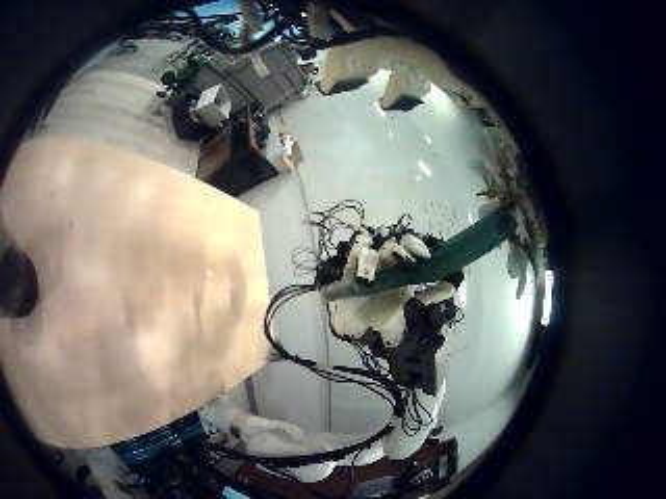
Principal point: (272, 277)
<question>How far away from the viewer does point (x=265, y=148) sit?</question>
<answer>106.9 centimetres</answer>
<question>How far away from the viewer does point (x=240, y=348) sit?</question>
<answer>54.6 centimetres</answer>
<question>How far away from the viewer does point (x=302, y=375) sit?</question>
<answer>112.2 centimetres</answer>
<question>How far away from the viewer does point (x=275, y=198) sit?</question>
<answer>129.3 centimetres</answer>
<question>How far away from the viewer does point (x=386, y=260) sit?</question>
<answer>13.3 centimetres</answer>
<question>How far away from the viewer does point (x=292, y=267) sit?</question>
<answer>119.5 centimetres</answer>
